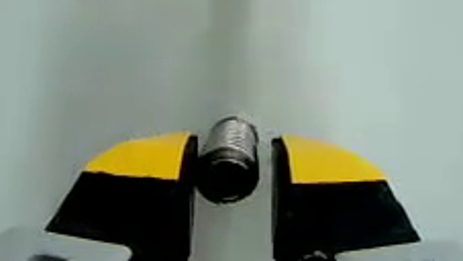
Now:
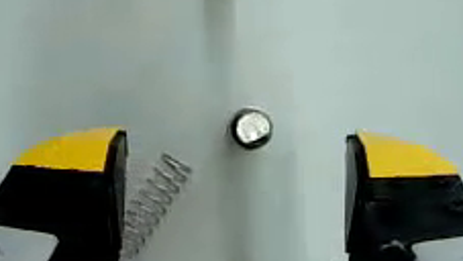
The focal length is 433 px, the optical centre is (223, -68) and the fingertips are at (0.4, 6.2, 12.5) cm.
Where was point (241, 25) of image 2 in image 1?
out of view
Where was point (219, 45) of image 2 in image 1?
[226, 17]
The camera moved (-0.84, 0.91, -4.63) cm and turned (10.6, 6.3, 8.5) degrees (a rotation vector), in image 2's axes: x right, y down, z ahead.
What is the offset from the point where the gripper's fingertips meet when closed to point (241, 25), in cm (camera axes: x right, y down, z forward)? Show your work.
Match in image 1: out of view, so can't triangulate
Depth ≈ 20.7 cm
Right of the camera = (x - centre x) × depth / focal length = (241 - 223) × 20.7 / 433 = 0.9 cm
Down from the camera = (y - centre y) × depth / focal length = (25 - (-68)) × 20.7 / 433 = 4.4 cm
Offset = (right, down, depth) - fingertips = (0.9, 4.4, 20.7) - (0.4, 6.2, 12.5) = (0.5, -1.8, 8.2) cm
Between the fingers? no
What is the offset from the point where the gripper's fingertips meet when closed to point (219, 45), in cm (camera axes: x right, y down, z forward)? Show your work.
Match in image 1: (226, 17)
Lens distortion: small
Corrected for the turn = (226, 17) rotated by (-10.6, -6.3, -8.5) degrees = (197, 107)
Parallax in y = 107 - 45 = 62 px
Pixels from centre = 107 - (-68) = 175 px
Depth = (focal length × move down - pixels from centre × move ahead) / parallax = (433 × 0.91 - 175 × (-4.63)) / 62 = (394.03 - (-810.25)) / 62 = 1204.28 / 62 = 19.4 cm
Right of the camera = (x - centre x) × depth / focal length = (219 - 223) × 19.4 / 433 = -0.2 cm
Down from the camera = (y - centre y) × depth / focal length = (45 - (-68)) × 19.4 / 433 = 5.1 cm
Offset = (right, down, depth) - fingertips = (-0.2, 5.1, 19.4) - (0.4, 6.2, 12.5) = (-0.6, -1.1, 6.9) cm
Between the fingers? no
